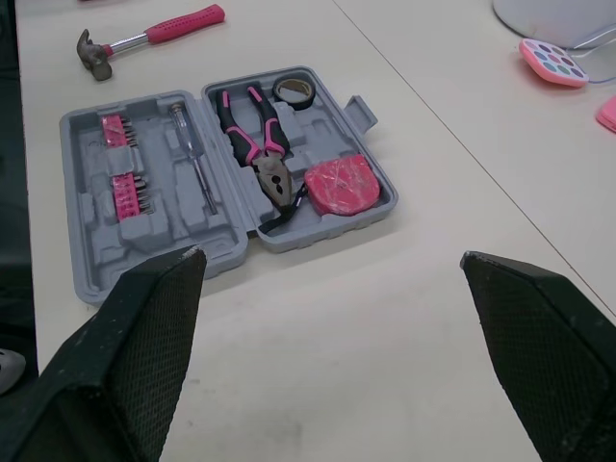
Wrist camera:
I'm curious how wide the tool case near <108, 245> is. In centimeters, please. 25.1
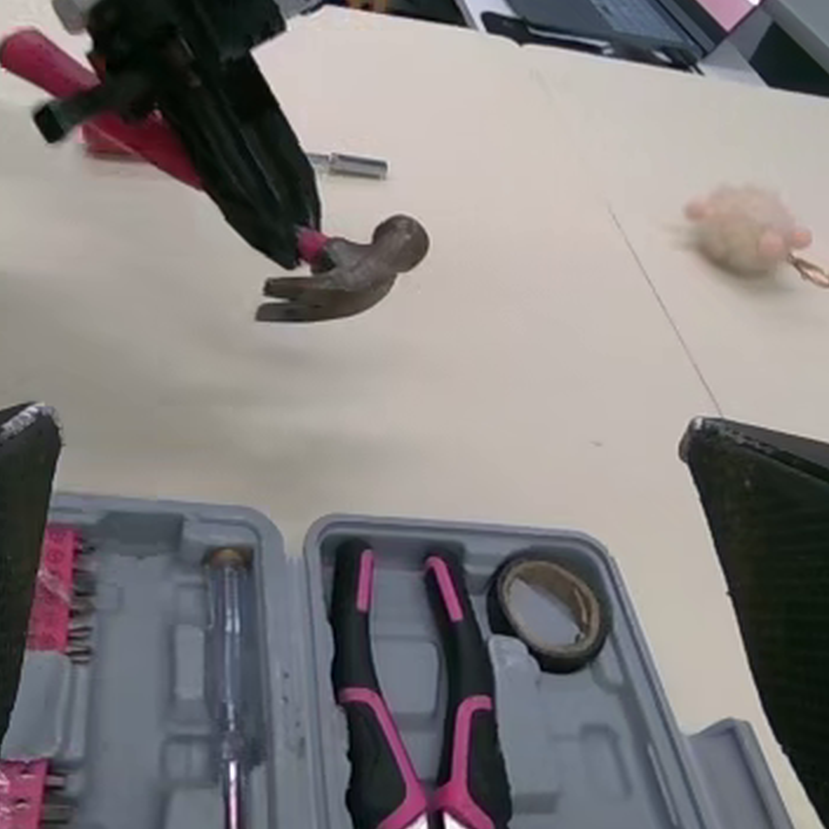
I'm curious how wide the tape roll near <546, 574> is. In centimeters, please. 4.4
